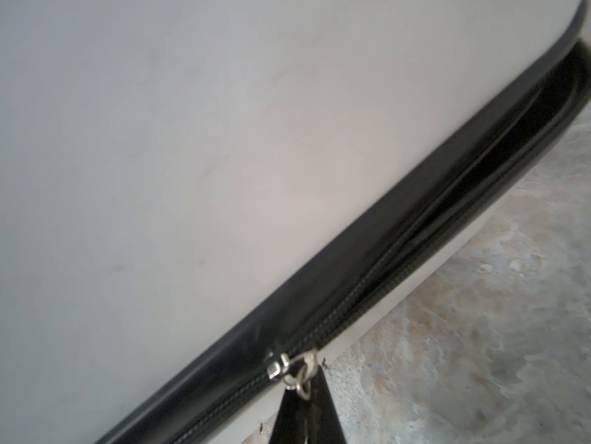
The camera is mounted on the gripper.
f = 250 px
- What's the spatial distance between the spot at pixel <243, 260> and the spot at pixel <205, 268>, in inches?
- 0.3 in.
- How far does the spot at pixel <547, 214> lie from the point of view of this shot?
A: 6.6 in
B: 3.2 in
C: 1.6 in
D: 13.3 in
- A
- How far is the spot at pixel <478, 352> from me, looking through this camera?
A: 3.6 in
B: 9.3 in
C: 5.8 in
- C
